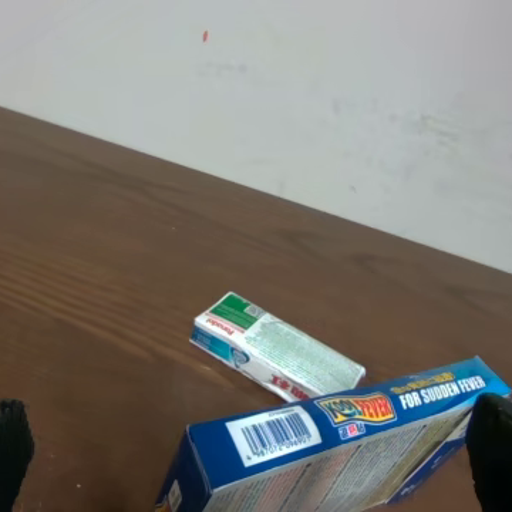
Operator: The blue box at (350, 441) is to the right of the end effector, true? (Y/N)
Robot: Y.
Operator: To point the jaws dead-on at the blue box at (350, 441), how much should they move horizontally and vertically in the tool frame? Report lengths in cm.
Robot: You'd move 4.5cm to the right and 7.2cm down.
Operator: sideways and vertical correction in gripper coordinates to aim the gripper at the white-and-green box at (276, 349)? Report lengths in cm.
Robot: You'd move 2.7cm to the right and 13.0cm down.
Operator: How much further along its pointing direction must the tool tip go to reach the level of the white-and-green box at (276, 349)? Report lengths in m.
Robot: Looks like 0.194m.
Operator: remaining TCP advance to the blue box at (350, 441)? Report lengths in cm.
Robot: The blue box at (350, 441) is 5.9cm ahead.
